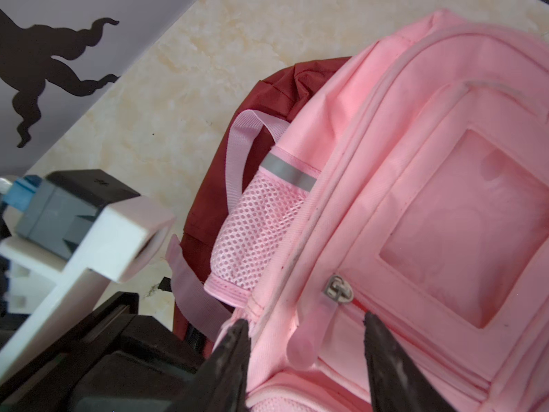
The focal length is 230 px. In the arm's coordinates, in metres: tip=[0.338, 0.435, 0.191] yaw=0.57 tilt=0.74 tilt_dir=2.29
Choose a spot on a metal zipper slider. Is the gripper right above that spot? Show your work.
Metal zipper slider: pixel (338, 289)
Where the gripper would land: (310, 327)
Error right in the picture: about 0.013 m
Error up in the picture: about 0.014 m
Picture right, in the arm's axes = (cos(yaw), sin(yaw)) = (cos(0.57), sin(0.57)) = (0.842, 0.540)
Picture up, in the arm's axes = (-sin(yaw), cos(yaw)) = (-0.540, 0.842)
Move = error right * picture right + error up * picture up = 0.013 * (0.842, 0.540) + 0.014 * (-0.540, 0.842) = (0.003, 0.019) m
New position = tip + move = (0.338, 0.435) + (0.003, 0.019) = (0.341, 0.454) m
Distance to move = sqrt(0.003^2 + 0.019^2) = 0.019 m
Lined up (within 0.02 m)? 0.019 < 0.02, so yes
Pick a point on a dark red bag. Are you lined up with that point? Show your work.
Dark red bag: pixel (209, 194)
Where the gripper would land: (310, 327)
Error right in the picture: about -0.116 m
Error up in the picture: about 0.091 m
Picture right, in the arm's axes = (cos(yaw), sin(yaw)) = (cos(0.57), sin(0.57)) = (0.842, 0.540)
Picture up, in the arm's axes = (-sin(yaw), cos(yaw)) = (-0.540, 0.842)
Move = error right * picture right + error up * picture up = -0.116 * (0.842, 0.540) + 0.091 * (-0.540, 0.842) = (-0.147, 0.014) m
New position = tip + move = (0.338, 0.435) + (-0.147, 0.014) = (0.191, 0.449) m
Distance to move = sqrt((-0.147)^2 + 0.014^2) = 0.148 m
Lined up (within 0.02 m)? 0.148 >= 0.02, so no
